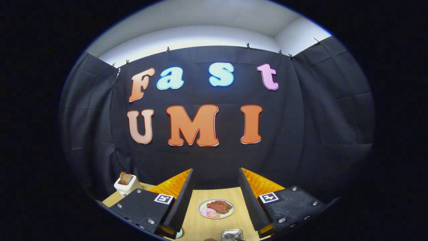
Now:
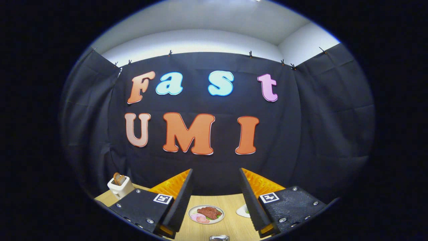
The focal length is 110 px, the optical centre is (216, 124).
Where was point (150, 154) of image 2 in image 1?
[156, 150]
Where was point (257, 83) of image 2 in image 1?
[257, 72]
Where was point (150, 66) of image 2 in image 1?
[149, 64]
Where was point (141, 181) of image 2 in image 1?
[148, 179]
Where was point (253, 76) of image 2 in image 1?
[253, 66]
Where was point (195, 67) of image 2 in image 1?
[195, 60]
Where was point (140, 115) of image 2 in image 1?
[143, 112]
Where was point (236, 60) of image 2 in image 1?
[235, 52]
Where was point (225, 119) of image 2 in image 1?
[228, 109]
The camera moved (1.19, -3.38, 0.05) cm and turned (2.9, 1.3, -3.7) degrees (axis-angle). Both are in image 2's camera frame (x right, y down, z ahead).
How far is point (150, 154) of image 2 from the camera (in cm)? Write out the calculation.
Match in image 1: (156, 150)
Lens distortion: too large to triangulate
Estimated depth ≈ 69.4 cm
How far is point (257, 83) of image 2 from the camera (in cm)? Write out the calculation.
Match in image 1: (257, 72)
Lens distortion: too large to triangulate
Estimated depth ≈ 76.5 cm
